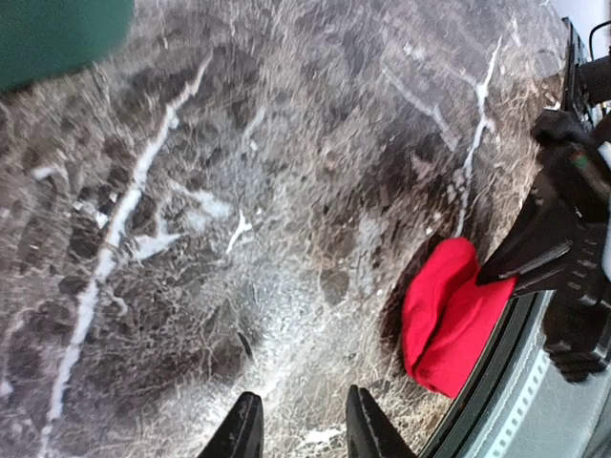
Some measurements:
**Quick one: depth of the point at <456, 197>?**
7.4 in.

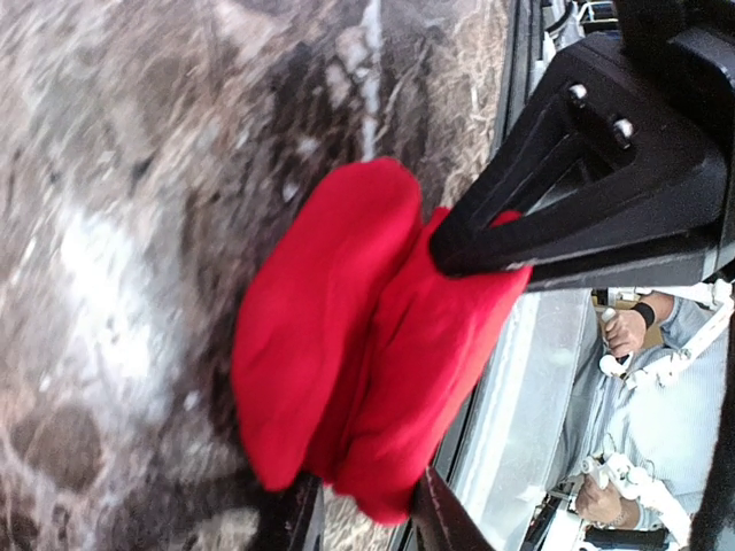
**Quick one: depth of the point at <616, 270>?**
3.5 in.

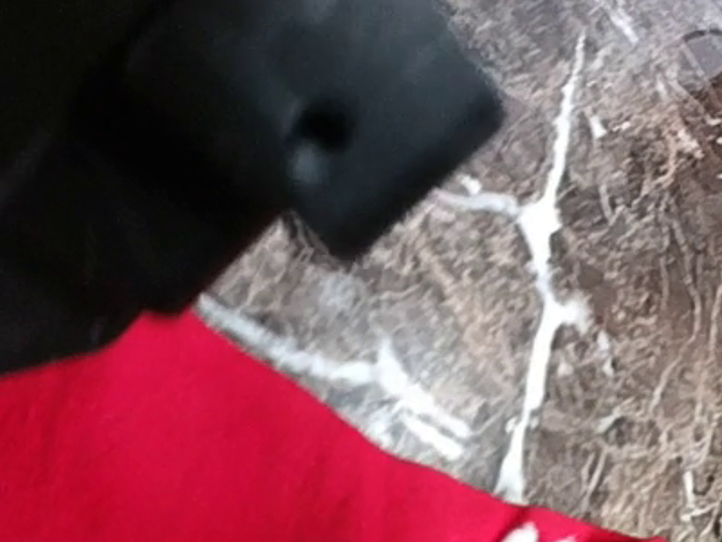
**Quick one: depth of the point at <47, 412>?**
3.8 in.

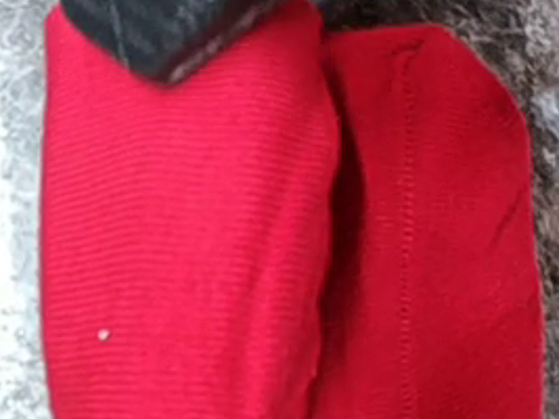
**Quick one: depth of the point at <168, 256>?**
2.7 in.

